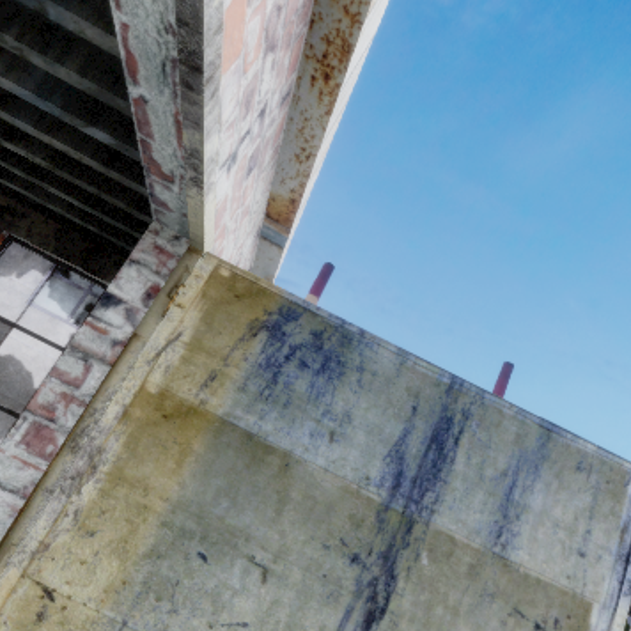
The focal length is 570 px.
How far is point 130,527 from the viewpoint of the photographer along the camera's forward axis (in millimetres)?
2614

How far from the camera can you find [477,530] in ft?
9.04

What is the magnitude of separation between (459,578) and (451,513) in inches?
11.8

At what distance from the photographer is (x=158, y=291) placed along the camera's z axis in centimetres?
301

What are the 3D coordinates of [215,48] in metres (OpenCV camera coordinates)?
(-0.29, -0.79, 1.72)

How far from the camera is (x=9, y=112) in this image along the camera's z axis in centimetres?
434

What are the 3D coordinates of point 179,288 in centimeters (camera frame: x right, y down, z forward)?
(-69, -14, 299)

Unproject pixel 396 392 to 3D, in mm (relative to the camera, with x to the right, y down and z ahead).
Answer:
(431, 405, 2930)

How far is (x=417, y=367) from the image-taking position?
9.78ft

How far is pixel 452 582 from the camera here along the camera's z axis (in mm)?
2670

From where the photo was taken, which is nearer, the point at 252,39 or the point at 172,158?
the point at 252,39

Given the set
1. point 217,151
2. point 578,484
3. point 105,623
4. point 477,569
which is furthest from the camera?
point 578,484

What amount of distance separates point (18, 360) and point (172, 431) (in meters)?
14.4

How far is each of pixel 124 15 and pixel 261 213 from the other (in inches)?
112

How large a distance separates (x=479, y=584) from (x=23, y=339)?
1534 centimetres

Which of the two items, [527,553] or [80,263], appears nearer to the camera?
[527,553]

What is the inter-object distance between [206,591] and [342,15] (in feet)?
8.80

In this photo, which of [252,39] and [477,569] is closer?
[252,39]

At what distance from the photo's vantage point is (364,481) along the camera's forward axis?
2.78m

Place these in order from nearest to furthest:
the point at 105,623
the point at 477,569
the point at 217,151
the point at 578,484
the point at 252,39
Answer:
the point at 252,39
the point at 217,151
the point at 105,623
the point at 477,569
the point at 578,484

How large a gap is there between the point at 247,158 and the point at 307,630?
2301 millimetres

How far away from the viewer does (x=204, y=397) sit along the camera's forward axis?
2.82 m

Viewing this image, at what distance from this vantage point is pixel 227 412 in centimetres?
281
